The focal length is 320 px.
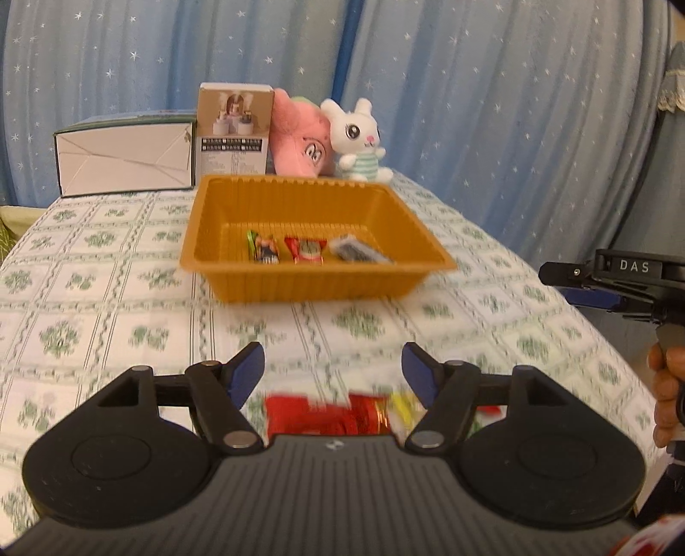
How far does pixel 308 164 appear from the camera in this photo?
1.811 ft

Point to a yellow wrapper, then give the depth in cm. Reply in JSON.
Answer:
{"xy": [402, 406], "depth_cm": 23.5}

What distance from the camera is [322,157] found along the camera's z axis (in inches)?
23.61

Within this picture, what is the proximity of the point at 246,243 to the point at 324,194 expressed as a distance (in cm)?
13.4

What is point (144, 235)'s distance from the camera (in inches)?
14.73

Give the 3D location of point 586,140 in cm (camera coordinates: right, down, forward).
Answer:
(92.0, -47.5, 82.0)

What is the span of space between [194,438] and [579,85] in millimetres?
1293

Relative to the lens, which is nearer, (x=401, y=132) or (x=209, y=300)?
(x=209, y=300)

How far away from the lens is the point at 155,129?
1.434ft

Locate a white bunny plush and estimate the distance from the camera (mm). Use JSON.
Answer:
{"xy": [359, 139], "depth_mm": 568}

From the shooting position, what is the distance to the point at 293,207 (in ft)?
1.457

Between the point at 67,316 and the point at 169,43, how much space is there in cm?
78.2

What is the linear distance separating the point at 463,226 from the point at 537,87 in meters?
0.661

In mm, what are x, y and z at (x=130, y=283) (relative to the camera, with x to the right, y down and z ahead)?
(-223, 14, 299)

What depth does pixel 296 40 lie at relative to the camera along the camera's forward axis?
24.40 inches

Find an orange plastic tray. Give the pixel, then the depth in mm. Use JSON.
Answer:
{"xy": [317, 282], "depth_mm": 304}

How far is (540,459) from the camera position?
4.5 cm

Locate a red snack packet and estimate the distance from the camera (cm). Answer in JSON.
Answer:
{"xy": [327, 414], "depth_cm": 20.1}

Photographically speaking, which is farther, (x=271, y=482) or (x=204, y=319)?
(x=204, y=319)

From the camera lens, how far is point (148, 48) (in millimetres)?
591

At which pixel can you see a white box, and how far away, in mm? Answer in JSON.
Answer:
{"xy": [124, 158], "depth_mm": 440}

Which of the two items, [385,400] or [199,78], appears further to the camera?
[199,78]

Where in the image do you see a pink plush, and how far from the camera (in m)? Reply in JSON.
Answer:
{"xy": [302, 137], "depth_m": 0.570}
